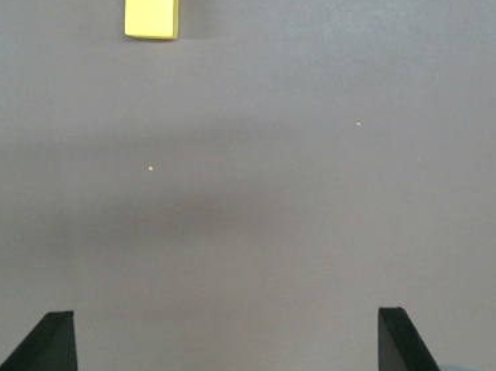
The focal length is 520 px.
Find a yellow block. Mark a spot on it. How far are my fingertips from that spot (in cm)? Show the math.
Where the fingertips would meet: pixel (227, 318), depth ≈ 16.4 cm
Yellow block: pixel (149, 5), depth ≈ 52.8 cm
Ahead = object depth - fingertip depth = 52.8 - 16.4 = 36.4 cm
Right of the fingertips ≈ -10.4 cm
Down from the fingertips ≈ -18.8 cm
Total distance = √(ahead² + right² + down²) = √(36.4² + (-10.4)² + (-18.8)²) = 42.3 cm
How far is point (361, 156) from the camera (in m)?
0.59
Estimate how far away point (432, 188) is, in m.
0.60
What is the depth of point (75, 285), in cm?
62.7
